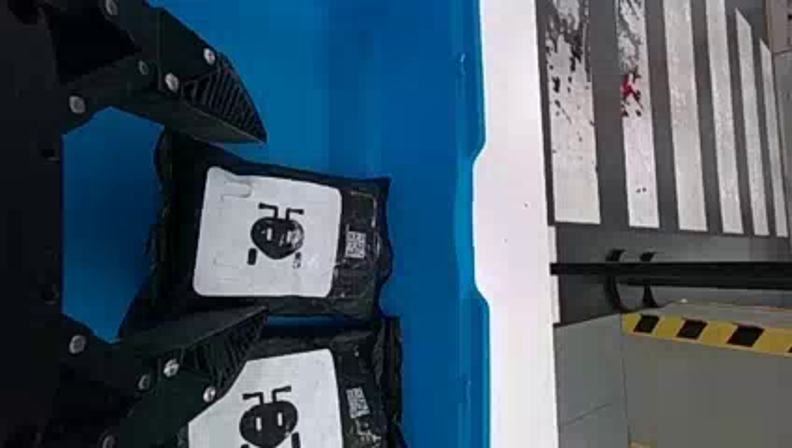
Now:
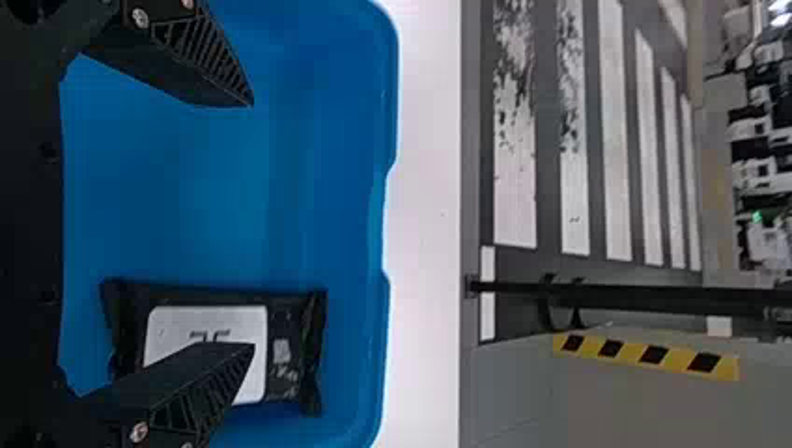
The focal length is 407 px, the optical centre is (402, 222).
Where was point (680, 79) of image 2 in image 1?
[758, 20]
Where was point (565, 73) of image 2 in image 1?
[624, 29]
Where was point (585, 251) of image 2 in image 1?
[654, 223]
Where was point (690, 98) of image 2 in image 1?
[768, 42]
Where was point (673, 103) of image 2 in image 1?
[749, 50]
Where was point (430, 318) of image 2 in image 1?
[521, 330]
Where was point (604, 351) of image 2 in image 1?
[683, 333]
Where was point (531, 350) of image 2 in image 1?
[600, 332]
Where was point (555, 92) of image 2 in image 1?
[614, 50]
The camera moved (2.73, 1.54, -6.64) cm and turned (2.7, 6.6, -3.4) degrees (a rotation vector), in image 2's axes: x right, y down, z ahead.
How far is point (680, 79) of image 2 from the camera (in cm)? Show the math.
Same point in image 1: (758, 20)
Lens distortion: small
With the camera's turn undone = (758, 20) rotated by (-2.7, -6.6, 3.4) degrees = (686, 77)
Disparity in x = 686 - 680 = 6 px, too small to triangulate
Estimated depth ~ 506.9 cm
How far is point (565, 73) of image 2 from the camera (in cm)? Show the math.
Same point in image 1: (624, 29)
Lens distortion: small
With the camera's turn undone = (624, 29) rotated by (-2.7, -6.6, 3.4) degrees = (572, 73)
Disparity in x = 572 - 565 = 7 px, too small to triangulate
Estimated depth ~ 256.7 cm
